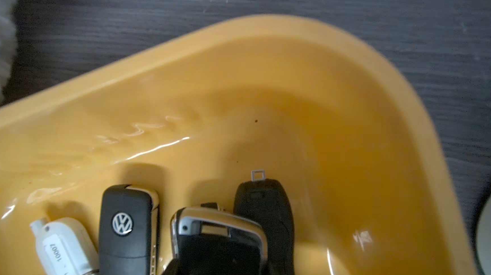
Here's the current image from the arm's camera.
**Question:** Sideways, where's the white tag near (62, 252) compared to the fingertips, in centimeters? Tell me briefly.
**Answer:** Should be 10.5 centimetres to the left.

**Question:** How far laterally do the gripper fingers have to travel to be aligned with the black car key near (217, 252), in centimeters? Tell me briefly.
**Answer:** Maybe 0.5 centimetres to the left.

**Question:** How far in front of the tool tip does the white tag near (62, 252) sit along the approach axis, ignoring sideways offset, in centimeters? Tell me briefly.
**Answer:** 1.8 centimetres along the approach axis.

**Question:** Please report the distance between the lens and the black car key near (217, 252). Answer in centimeters. Tell me briefly.
**Answer:** Approximately 7.8 centimetres.

